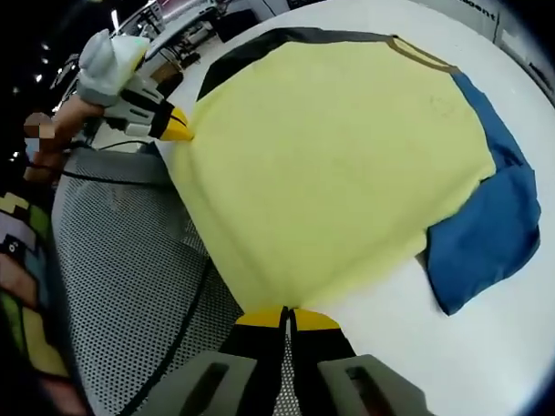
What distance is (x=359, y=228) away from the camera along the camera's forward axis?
0.139 meters

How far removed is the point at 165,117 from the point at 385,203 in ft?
0.846

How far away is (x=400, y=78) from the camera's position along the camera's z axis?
0.165m

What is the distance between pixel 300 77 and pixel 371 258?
8.98 inches

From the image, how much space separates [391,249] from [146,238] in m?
0.233

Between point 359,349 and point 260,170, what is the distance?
18.0 centimetres

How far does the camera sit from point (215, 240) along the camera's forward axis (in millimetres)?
173

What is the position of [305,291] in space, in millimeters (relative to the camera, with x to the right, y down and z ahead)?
(21, 63, 134)

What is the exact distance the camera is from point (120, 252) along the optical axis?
0.455 ft

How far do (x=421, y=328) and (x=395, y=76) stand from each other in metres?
0.279

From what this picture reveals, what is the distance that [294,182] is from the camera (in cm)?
16.8

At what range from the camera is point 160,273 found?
15.9 centimetres

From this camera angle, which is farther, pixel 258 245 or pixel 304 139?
pixel 304 139

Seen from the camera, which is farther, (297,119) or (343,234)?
(297,119)

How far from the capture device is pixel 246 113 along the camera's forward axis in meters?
0.215

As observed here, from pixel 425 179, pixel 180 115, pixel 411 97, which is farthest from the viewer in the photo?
pixel 180 115

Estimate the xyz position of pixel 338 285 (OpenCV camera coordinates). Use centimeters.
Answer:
(4.6, 5.8, 13.0)

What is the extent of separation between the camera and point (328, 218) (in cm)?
15.0

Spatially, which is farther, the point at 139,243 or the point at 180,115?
the point at 180,115

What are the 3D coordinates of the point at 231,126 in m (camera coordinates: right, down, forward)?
(-0.057, -0.100, 0.216)

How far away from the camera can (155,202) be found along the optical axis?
0.207 meters

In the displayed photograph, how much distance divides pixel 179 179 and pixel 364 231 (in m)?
0.217

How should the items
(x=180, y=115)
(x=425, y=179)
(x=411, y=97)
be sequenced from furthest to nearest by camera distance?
(x=180, y=115)
(x=411, y=97)
(x=425, y=179)
